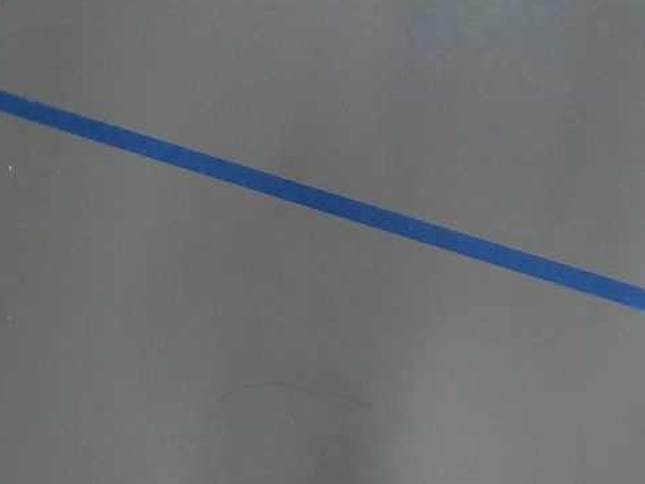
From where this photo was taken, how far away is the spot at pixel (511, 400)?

29.7 cm

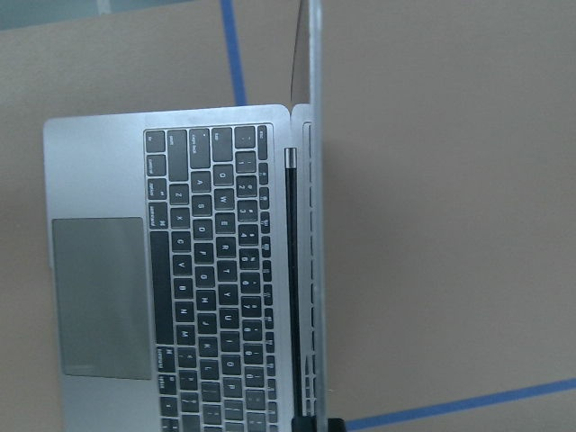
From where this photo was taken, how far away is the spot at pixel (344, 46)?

37.5 cm

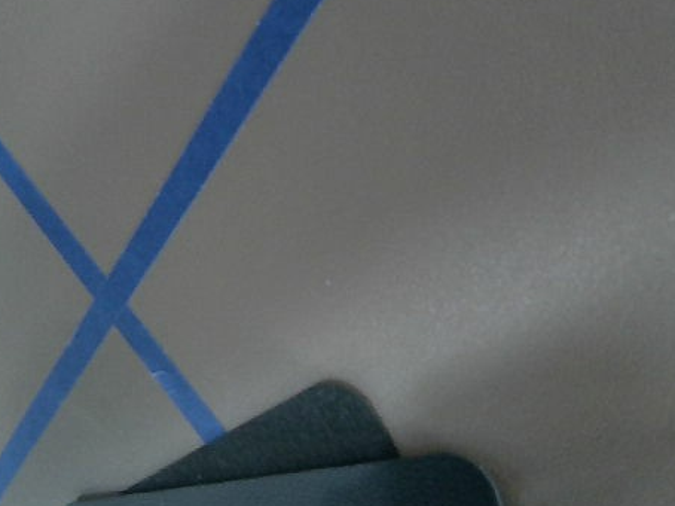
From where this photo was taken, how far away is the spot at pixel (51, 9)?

18.9 cm

